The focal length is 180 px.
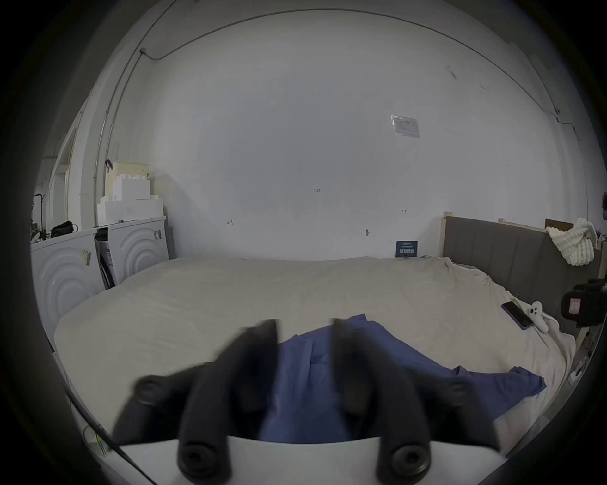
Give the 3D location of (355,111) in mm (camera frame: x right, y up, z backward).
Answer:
(359, 923, -1002)

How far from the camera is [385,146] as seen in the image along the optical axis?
103.2cm

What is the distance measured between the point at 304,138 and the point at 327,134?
159 millimetres

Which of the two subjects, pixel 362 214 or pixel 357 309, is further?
pixel 362 214

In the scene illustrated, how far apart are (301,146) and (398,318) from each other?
112.7cm

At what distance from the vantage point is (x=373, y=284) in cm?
73.4

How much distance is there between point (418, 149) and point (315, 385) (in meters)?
1.437

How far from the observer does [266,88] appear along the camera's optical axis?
1015 mm

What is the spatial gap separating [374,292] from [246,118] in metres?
1.393

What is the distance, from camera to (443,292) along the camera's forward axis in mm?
574

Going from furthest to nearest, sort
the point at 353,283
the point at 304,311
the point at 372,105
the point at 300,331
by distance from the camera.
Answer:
1. the point at 372,105
2. the point at 353,283
3. the point at 304,311
4. the point at 300,331

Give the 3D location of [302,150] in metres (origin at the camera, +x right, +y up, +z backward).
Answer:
(-0.010, 0.626, -1.100)

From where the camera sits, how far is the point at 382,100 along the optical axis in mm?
956

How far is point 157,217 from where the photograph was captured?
3.599ft

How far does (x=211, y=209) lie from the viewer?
4.090 ft

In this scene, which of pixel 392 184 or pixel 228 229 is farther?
pixel 228 229

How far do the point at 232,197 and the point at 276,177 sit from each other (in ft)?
1.152

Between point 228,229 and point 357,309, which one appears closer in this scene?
point 357,309

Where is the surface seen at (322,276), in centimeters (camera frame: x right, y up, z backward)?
(9.1, -16.2, -85.8)

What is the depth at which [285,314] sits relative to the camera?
0.544 m

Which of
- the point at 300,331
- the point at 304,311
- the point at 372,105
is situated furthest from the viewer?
the point at 372,105

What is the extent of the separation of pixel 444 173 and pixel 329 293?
1238 mm

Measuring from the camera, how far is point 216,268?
966 mm
